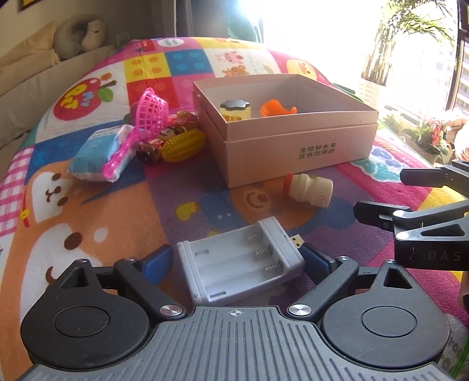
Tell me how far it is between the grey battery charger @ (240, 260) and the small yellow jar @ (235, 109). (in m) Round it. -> 0.21 metres.
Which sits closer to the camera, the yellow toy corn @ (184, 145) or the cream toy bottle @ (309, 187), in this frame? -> The cream toy bottle.
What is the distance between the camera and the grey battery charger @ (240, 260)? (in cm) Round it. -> 13 centimetres.
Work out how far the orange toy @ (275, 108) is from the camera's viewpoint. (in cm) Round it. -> 31 centimetres.
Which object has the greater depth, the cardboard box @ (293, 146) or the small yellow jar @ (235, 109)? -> The small yellow jar.
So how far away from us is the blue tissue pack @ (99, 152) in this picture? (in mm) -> 209 millimetres.
